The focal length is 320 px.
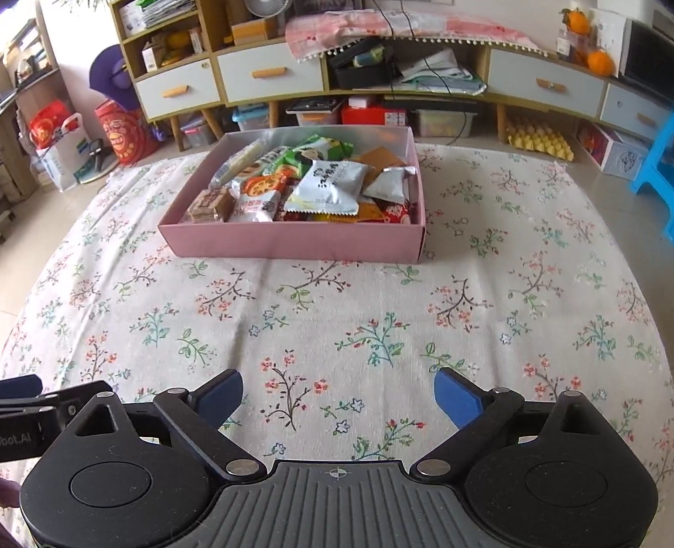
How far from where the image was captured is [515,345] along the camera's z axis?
0.726 feet

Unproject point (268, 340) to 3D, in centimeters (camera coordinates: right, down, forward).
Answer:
(-5.3, 5.1, 24.5)

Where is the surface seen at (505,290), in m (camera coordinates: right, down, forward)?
(0.145, 0.013, 0.255)

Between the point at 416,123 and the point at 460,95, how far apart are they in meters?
0.218

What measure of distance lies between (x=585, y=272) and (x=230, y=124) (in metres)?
1.293

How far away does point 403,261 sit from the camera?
0.926 ft

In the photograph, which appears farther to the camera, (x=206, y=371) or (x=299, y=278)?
(x=299, y=278)

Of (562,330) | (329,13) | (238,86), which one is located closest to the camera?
(562,330)

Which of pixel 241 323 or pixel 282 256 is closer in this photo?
pixel 241 323

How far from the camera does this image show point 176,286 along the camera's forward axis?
0.945 ft

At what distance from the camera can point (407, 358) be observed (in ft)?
0.739

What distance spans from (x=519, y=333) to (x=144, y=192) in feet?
1.673

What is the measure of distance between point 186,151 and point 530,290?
138.7 cm

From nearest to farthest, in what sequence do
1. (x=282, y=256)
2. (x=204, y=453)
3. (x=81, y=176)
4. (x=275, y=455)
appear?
(x=204, y=453) < (x=275, y=455) < (x=282, y=256) < (x=81, y=176)

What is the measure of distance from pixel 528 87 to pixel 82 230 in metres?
1.244

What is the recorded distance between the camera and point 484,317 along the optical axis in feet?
0.789

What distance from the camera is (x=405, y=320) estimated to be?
24.7 cm

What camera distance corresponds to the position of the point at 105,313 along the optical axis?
0.906 feet

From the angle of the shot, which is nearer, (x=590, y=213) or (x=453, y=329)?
(x=453, y=329)

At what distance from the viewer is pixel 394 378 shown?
0.217 m

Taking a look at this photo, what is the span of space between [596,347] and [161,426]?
0.299 meters

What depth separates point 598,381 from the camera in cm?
18.7

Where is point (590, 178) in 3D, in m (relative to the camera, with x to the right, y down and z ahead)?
(0.934, -0.372, 0.900)
